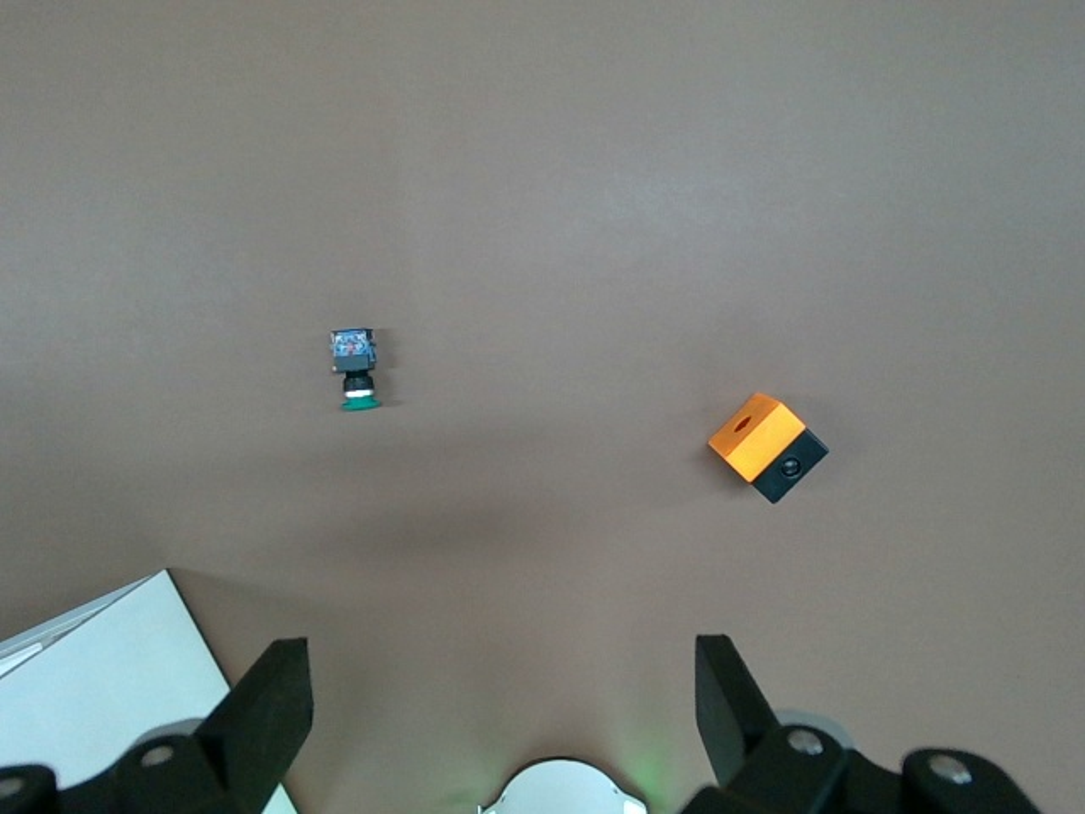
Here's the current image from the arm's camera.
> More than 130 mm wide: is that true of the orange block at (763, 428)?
No.
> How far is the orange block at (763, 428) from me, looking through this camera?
Roughly 23.2 in.
